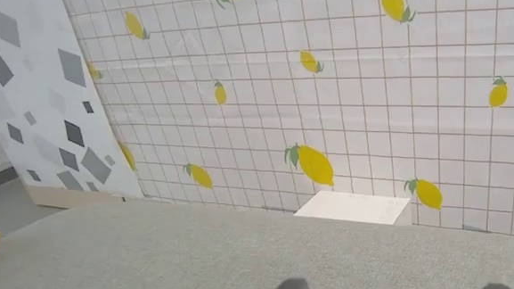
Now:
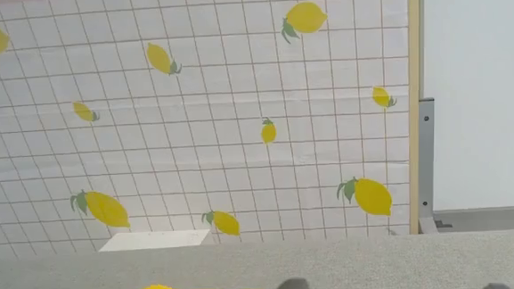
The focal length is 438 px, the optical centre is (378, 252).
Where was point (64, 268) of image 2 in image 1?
[285, 236]
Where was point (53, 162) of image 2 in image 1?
[273, 112]
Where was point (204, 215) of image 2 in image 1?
[407, 183]
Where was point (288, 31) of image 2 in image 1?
out of view
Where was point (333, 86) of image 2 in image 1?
out of view
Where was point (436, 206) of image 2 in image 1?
out of view
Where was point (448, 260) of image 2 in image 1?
out of view
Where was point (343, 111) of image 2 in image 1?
out of view
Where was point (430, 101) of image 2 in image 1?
out of view
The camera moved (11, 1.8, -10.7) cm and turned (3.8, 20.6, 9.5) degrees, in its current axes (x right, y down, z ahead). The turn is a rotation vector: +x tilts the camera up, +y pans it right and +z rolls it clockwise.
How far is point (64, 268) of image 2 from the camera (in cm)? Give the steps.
Same point in image 1: (285, 236)
Lens distortion: too large to triangulate
Estimated depth ≈ 43.9 cm
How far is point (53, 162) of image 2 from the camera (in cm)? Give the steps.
Same point in image 1: (273, 112)
Lens distortion: too large to triangulate
Estimated depth ≈ 90.8 cm
